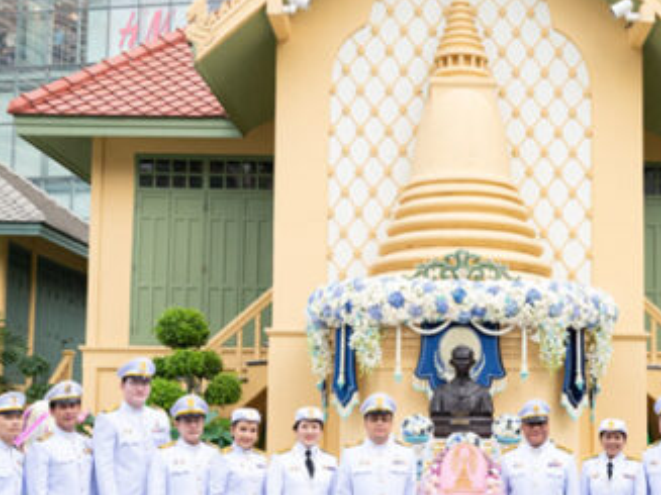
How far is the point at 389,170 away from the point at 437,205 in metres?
1.54

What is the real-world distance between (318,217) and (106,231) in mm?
4708

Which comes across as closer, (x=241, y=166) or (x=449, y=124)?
(x=449, y=124)

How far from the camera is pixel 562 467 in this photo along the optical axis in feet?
30.4

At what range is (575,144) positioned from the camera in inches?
608

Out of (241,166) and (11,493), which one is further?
(241,166)

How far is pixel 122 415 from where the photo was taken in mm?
9580

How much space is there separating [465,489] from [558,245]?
20.7ft

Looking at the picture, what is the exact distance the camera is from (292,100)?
15.8 meters

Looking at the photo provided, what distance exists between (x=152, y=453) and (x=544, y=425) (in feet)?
9.45

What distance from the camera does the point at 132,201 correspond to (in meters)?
19.1

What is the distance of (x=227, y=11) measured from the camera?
15158mm

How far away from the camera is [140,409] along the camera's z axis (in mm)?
9651

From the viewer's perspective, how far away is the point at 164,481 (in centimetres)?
919

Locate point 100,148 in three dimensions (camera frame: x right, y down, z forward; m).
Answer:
(-3.25, -1.40, 19.04)

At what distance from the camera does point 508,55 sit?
15.6 m

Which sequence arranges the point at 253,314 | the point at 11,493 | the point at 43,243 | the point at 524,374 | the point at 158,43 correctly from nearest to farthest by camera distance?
the point at 11,493 → the point at 524,374 → the point at 253,314 → the point at 158,43 → the point at 43,243

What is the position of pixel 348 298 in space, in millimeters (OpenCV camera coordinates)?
(202, 523, 13146)

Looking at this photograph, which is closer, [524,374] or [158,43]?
[524,374]

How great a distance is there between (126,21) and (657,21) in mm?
35246

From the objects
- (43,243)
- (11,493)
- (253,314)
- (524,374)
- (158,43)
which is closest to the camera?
(11,493)

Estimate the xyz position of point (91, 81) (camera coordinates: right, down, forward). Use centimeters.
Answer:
(-332, -233, 1894)

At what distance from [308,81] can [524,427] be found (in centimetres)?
738
